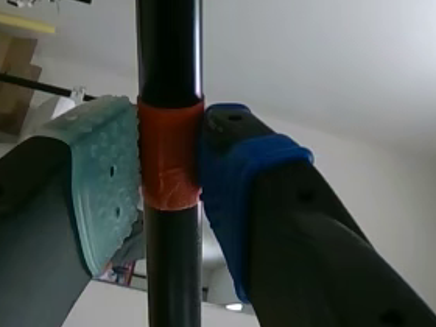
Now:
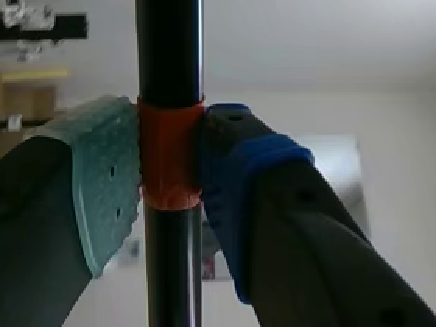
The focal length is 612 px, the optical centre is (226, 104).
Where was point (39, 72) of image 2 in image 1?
[25, 21]
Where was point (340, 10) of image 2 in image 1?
[359, 53]
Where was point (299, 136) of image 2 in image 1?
hidden
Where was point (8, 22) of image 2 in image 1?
out of view
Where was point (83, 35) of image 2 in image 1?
out of view
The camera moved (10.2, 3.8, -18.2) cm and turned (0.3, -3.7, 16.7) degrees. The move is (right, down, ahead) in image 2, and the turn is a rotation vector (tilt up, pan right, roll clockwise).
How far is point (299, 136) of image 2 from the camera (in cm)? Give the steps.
In image 1: hidden, so can't triangulate
Depth ≈ 282.3 cm
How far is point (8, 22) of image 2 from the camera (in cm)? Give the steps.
In image 1: out of view, so can't triangulate
Depth ≈ 181.0 cm
